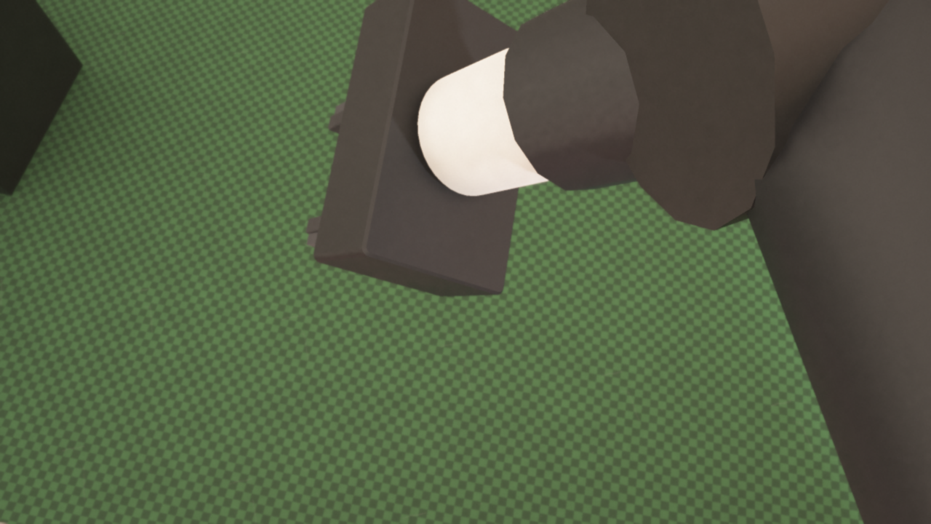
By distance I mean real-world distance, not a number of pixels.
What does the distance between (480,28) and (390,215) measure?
0.080m

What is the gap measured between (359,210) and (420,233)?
0.069 ft

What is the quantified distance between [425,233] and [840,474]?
134.7 centimetres

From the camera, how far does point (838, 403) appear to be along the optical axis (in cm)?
9.9

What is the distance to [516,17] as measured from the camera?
5.844ft

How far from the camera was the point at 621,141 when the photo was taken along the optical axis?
6.36 inches

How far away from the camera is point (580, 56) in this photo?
0.160m

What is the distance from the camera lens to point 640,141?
6.15 inches

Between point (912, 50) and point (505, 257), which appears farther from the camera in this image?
point (505, 257)

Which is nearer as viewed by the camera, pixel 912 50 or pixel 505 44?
pixel 912 50

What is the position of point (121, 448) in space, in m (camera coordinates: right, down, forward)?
(-0.658, 0.356, 1.303)

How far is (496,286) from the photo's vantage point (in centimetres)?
24.1

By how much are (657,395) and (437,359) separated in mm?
442

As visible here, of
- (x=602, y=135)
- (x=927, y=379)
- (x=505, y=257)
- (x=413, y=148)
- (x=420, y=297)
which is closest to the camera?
(x=927, y=379)

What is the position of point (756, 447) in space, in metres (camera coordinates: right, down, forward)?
(0.558, 0.355, 1.307)

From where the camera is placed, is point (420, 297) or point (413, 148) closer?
point (413, 148)

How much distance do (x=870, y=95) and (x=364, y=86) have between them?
0.559 feet

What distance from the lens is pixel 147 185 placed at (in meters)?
1.557

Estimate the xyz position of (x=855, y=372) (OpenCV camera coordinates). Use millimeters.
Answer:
(54, 15, 95)

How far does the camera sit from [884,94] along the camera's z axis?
10.0cm

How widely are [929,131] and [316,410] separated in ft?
4.352

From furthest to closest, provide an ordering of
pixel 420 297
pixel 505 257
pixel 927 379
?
1. pixel 420 297
2. pixel 505 257
3. pixel 927 379

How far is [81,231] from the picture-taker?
4.935 feet
